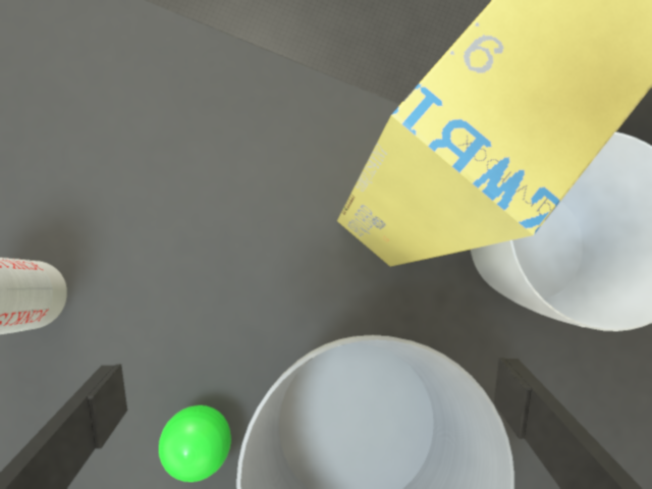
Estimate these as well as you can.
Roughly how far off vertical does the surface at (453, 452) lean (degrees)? 11 degrees
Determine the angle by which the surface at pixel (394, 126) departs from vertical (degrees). 0 degrees
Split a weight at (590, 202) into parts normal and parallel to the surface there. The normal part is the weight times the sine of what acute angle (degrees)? 13 degrees
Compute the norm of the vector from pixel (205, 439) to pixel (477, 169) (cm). 20.2 cm
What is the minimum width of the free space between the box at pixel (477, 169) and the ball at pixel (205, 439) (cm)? 13.7 cm
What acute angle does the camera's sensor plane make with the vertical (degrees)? 84 degrees
